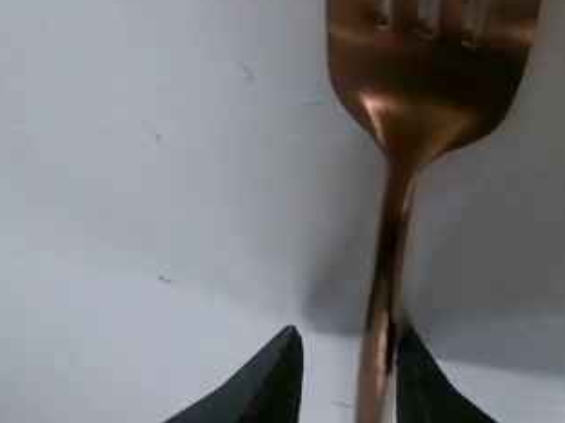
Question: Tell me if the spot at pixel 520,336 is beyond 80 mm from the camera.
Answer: yep

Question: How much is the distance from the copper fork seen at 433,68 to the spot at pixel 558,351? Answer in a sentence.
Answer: The distance from the copper fork seen at 433,68 to the spot at pixel 558,351 is 66 mm.

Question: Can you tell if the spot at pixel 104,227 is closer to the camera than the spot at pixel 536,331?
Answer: nope

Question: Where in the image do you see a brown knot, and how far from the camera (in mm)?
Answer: I don't see any brown knot in this image.

